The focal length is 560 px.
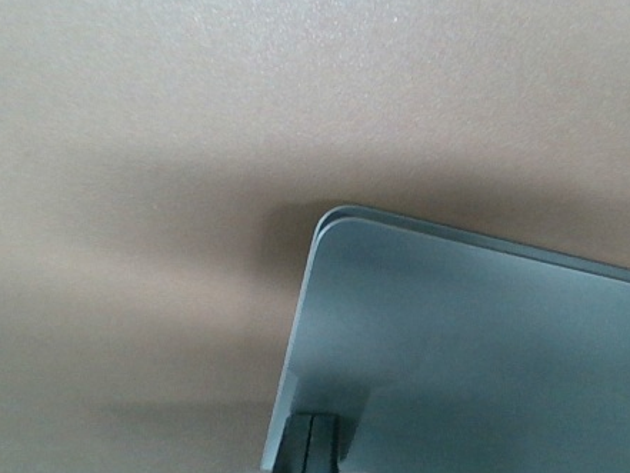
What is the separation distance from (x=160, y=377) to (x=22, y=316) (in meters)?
0.045

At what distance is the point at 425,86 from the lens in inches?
5.83

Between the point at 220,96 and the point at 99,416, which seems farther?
the point at 99,416

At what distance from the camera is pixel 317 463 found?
0.133m

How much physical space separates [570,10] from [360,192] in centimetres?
7.3

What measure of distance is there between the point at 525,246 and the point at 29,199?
0.141 m

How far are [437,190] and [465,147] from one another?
0.55 inches

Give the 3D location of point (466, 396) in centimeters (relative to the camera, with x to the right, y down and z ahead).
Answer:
(4.6, 4.8, 16.4)

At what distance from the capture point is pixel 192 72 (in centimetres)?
15.0

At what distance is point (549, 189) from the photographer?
15.4 cm

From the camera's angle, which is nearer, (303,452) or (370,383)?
(303,452)

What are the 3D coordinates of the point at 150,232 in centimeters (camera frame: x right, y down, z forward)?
(-4.7, -0.1, 16.1)

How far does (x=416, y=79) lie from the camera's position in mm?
148

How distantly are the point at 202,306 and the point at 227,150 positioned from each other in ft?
0.154

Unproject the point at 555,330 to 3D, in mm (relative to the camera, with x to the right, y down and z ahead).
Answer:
(71, 28, 158)

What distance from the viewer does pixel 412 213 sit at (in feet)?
0.516

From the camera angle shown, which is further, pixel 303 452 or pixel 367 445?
pixel 367 445

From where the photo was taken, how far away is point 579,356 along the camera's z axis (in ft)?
0.526

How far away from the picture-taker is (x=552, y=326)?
0.158 meters

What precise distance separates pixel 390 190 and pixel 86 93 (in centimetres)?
8.7

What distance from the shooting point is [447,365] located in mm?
162
